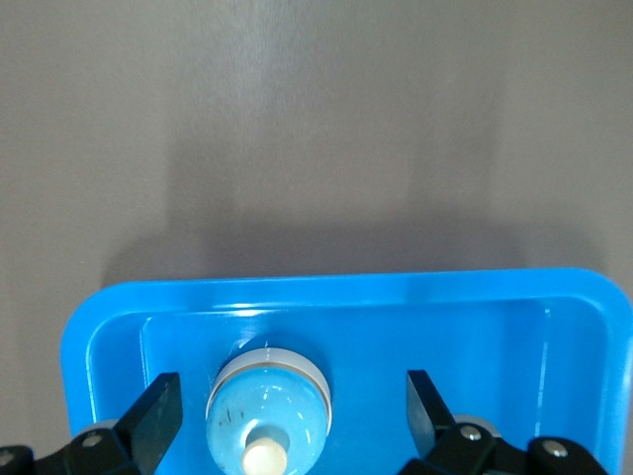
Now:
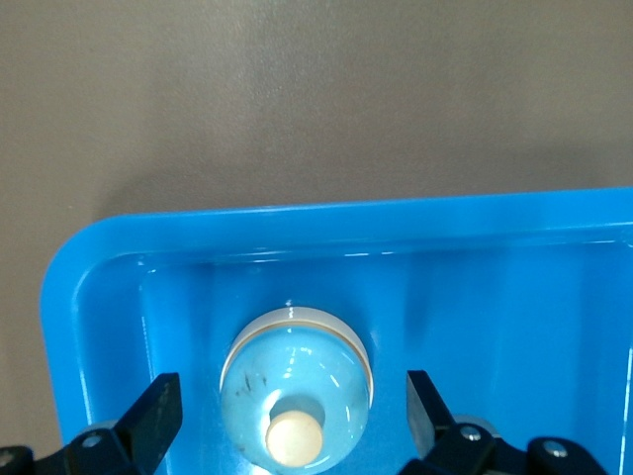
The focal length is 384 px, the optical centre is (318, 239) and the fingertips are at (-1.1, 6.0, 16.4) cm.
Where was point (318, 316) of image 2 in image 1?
[289, 357]
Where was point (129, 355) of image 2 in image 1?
[130, 387]
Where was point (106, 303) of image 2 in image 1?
[113, 347]
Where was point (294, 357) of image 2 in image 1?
[267, 393]
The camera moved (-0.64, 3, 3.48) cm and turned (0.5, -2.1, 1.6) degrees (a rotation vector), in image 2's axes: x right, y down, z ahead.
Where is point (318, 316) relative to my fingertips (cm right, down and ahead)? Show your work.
Same point in image 1: (289, 357)
Lens distortion: small
Corrected for the turn = (289, 357) rotated by (-0.5, 2.1, -1.6) degrees = (306, 361)
Parallax in y = 361 - 316 = 45 px
Pixels from centre = 361 - 239 = 122 px
Depth = (focal length · move down - pixels from centre · move ahead) / parallax = (384 · 3 - 122 · 3.48) / 45 = (1152 - 424.56) / 45 = 727.44 / 45 = 16.2 cm
Right of the camera = (x - centre x) · depth / focal length = (318 - 318) · 16.2 / 384 = 0.0 cm
Down from the camera = (y - centre y) · depth / focal length = (316 - 239) · 16.2 / 384 = 3.2 cm
From the fingertips = (right, down, depth) - fingertips = (0.0, 3.2, 16.2) - (-1.1, 6.0, 16.4) = (1.1, -2.8, -0.2) cm
Between the fingers? no
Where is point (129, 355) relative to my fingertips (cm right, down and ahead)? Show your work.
Same point in image 1: (130, 387)
Lens distortion: small
Corrected for the turn = (130, 387) rotated by (-0.5, 2.1, -1.6) degrees = (151, 393)
Parallax in y = 393 - 355 = 38 px
Pixels from centre = 393 - 239 = 154 px
Depth = (focal length · move down - pixels from centre · move ahead) / parallax = (384 · 3 - 154 · 3.48) / 38 = (1152 - 535.92) / 38 = 616.08 / 38 = 16.2 cm
Right of the camera ≈ -8.1 cm
Down from the camera ≈ 5.0 cm
From the fingertips = (right, down, depth) - fingertips = (-8.1, 5.0, 16.2) - (-1.1, 6.0, 16.4) = (-7.0, -1.0, -0.2) cm
Between the fingers? no
